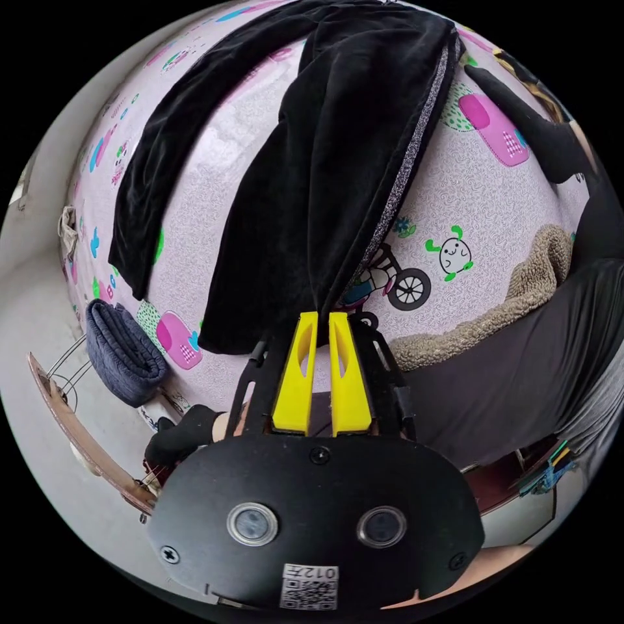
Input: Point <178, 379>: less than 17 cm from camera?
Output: Nope
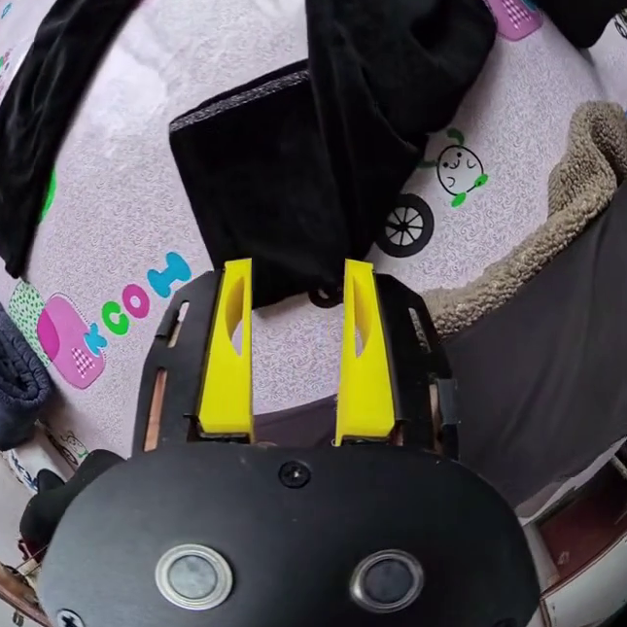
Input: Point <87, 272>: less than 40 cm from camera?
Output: Yep
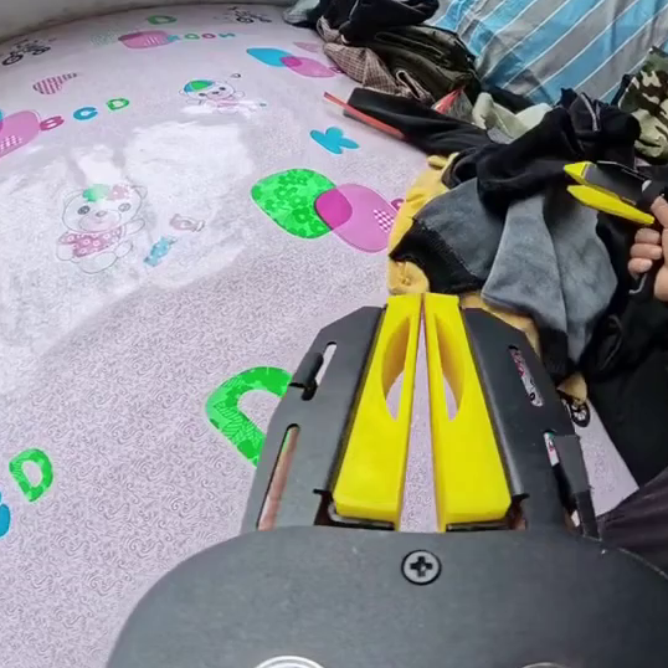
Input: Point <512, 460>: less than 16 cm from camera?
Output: Yep
